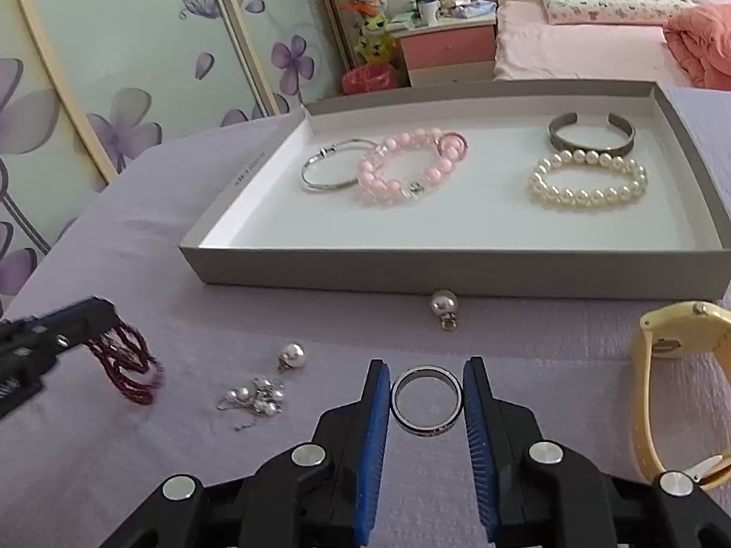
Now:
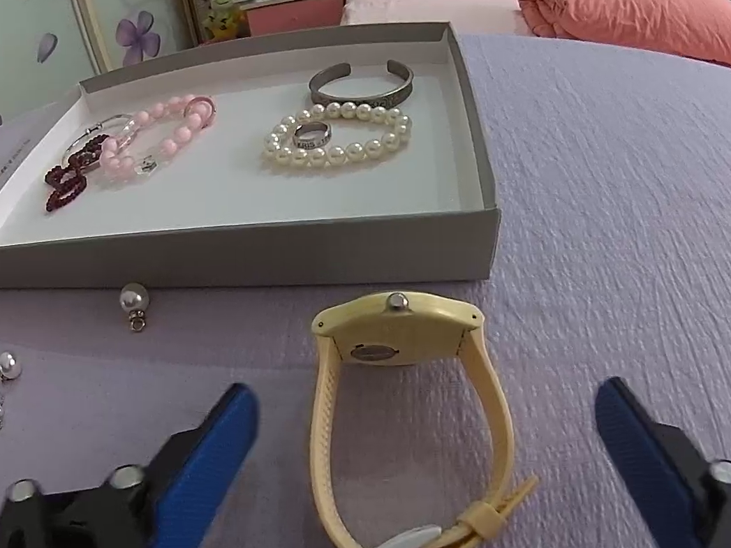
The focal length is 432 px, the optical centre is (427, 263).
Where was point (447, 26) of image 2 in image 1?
[655, 84]
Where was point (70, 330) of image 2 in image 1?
[365, 327]
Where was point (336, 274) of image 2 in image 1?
[624, 290]
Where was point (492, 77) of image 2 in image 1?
[691, 131]
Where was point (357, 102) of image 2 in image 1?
[598, 152]
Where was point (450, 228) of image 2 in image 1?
[711, 261]
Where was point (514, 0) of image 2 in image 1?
[659, 32]
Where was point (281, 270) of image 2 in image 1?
[585, 286]
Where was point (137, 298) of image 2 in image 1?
[449, 302]
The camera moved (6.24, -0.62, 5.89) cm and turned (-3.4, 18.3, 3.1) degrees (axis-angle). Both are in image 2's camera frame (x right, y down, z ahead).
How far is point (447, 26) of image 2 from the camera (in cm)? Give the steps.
In image 1: (655, 84)
Lens distortion: too large to triangulate
Depth by eye ~ 27.1 cm
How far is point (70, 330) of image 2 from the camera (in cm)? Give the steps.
In image 1: (365, 327)
Lens distortion: too large to triangulate
Depth by eye ~ 14.3 cm
